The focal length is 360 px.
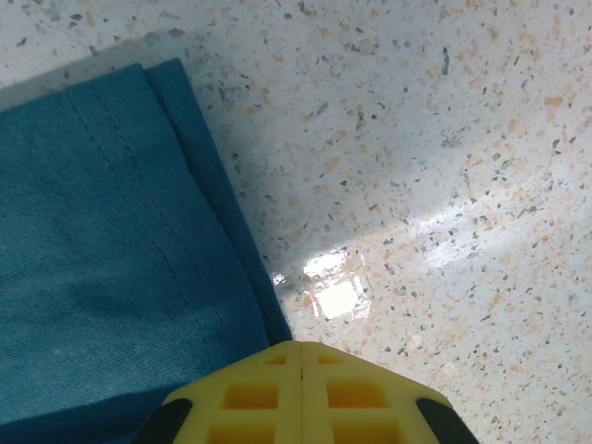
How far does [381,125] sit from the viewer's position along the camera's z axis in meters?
0.113

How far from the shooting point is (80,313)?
10.2 centimetres

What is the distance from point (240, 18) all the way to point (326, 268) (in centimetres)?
7.9

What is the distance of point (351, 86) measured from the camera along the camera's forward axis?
10.8 centimetres

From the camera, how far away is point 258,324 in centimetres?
11.3

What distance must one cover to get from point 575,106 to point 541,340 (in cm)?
9.6

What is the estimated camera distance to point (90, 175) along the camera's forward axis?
9.6 centimetres

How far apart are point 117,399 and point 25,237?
54 mm

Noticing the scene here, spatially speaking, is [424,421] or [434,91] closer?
[424,421]

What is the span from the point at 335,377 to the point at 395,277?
2.59 inches

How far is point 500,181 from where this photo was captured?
5.02 inches

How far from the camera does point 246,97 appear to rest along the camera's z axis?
0.102 metres

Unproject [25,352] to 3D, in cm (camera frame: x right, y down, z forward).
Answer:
(-7.7, 3.6, 10.1)

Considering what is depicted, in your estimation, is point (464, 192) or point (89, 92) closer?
point (89, 92)

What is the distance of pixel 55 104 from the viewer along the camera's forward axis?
9.1cm

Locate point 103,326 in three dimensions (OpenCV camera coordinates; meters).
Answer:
(-0.056, 0.029, 0.104)

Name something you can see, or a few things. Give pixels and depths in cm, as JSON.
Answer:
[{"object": "shirt", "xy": [112, 250], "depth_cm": 10.1}]
